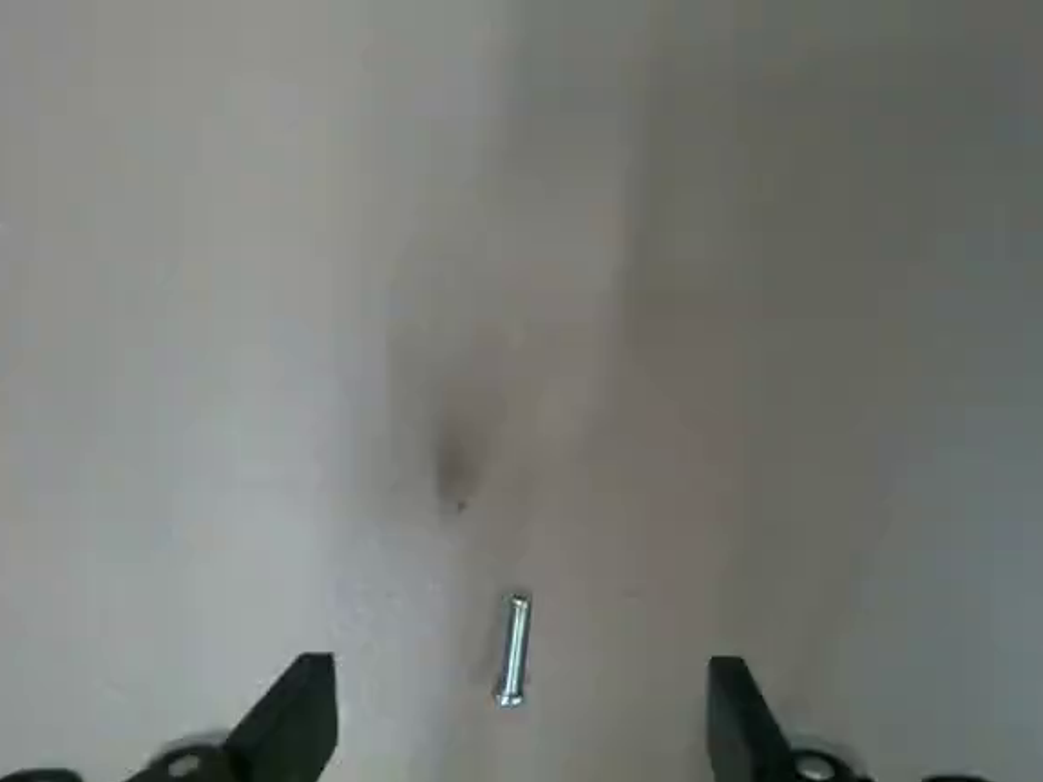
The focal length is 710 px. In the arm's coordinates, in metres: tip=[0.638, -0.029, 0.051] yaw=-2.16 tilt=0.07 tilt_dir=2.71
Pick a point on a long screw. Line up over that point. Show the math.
Long screw: pixel (509, 648)
Where the gripper would land: (536, 579)
Gap right in the image ≈ -0.009 m
Gap up in the image ≈ -0.023 m
Image right, in the arm's axes = (cos(yaw), sin(yaw)) = (cos(-2.16), sin(-2.16)) = (-0.556, -0.831)
Image up, in the arm's axes = (-sin(yaw), cos(yaw)) = (0.831, -0.556)
Move = gap right × image right + gap up × image up = -0.009 × (-0.556, -0.831) + (-0.023) × (0.831, -0.556) = (-0.014, 0.020) m
Target = tip + move = (0.638, -0.029) + (-0.014, 0.020) = (0.624, -0.009) m
Length of the move = √((-0.014)² + 0.020²) = 0.024 m
Lined up before the move (within 0.02 m)? 0.024 ≥ 0.02, so no
